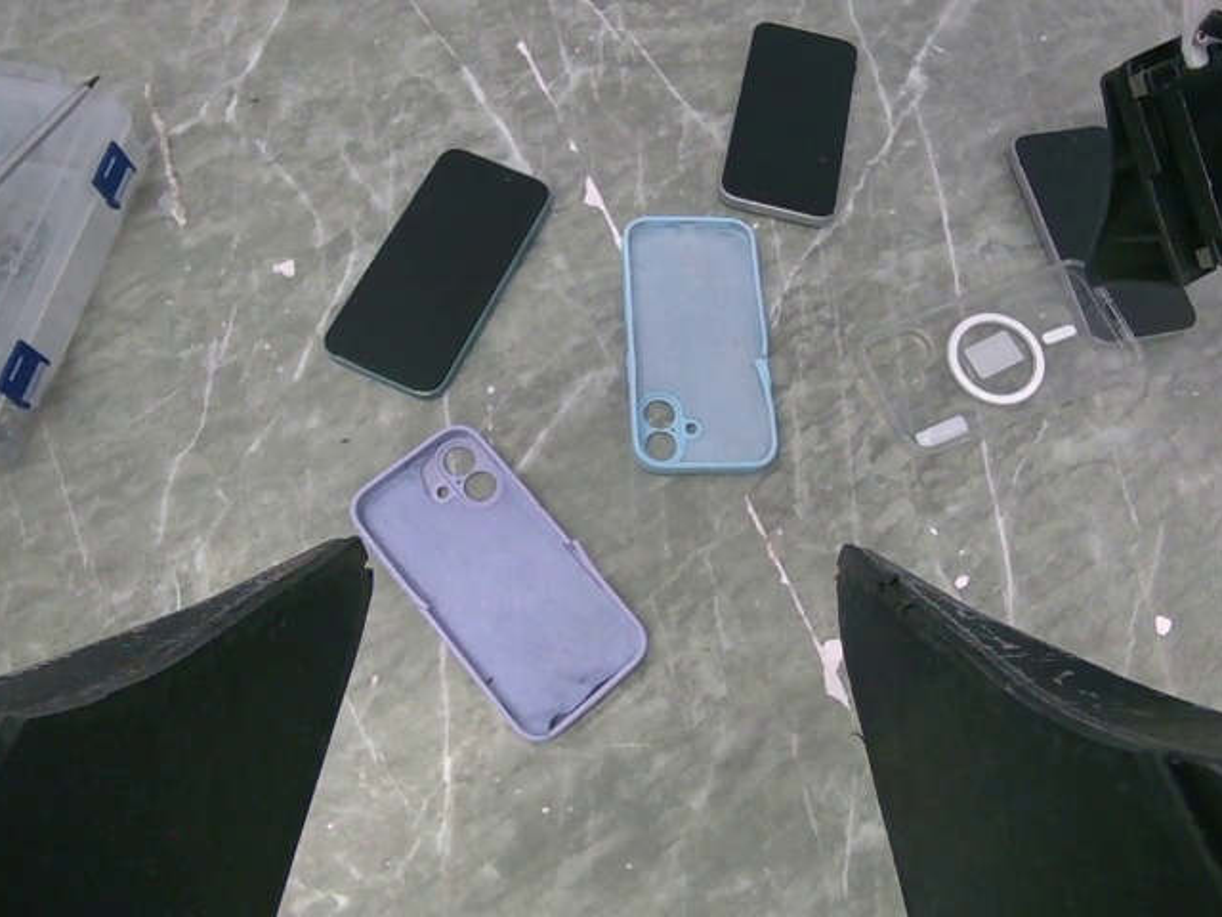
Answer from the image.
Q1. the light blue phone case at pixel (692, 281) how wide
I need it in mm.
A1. 76 millimetres

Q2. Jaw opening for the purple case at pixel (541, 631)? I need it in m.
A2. 0.076 metres

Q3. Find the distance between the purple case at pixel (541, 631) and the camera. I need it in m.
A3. 0.394 metres

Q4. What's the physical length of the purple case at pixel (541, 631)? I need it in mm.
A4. 155 millimetres

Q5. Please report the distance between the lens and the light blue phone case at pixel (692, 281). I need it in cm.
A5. 46.5 centimetres

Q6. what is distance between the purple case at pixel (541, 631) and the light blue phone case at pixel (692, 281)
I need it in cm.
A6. 21.0 centimetres

